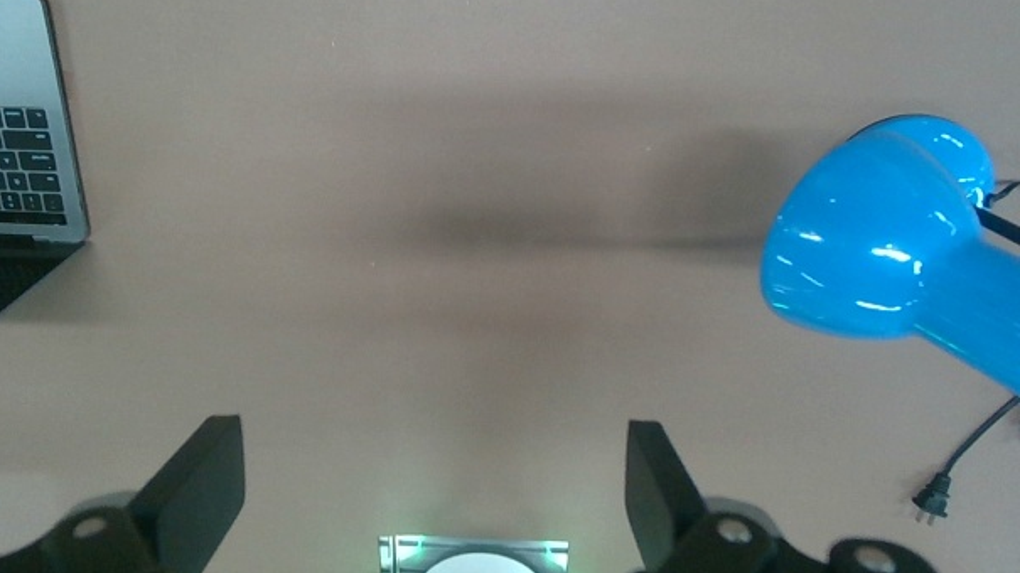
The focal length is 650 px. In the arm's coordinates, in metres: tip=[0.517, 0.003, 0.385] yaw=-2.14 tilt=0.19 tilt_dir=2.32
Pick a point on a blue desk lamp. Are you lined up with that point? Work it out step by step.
Blue desk lamp: at (884, 240)
Where the gripper would land: (488, 133)
Gap right in the picture ~ 0.192 m
Gap up in the picture ~ -0.003 m
Picture right, in the arm's axes = (cos(yaw), sin(yaw)) = (cos(-2.14), sin(-2.14)) = (-0.539, -0.842)
Picture up, in the arm's axes = (-sin(yaw), cos(yaw)) = (0.842, -0.539)
Move = gap right * picture right + gap up * picture up = 0.192 * (-0.539, -0.842) + (-0.003) * (0.842, -0.539) = (-0.106, -0.160) m
New position = tip + move = (0.517, 0.003) + (-0.106, -0.160) = (0.411, -0.157) m
Length of the move = sqrt((-0.106)**2 + (-0.160)**2) = 0.192 m
Lined up (within 0.02 m)? 0.192 >= 0.02, so no
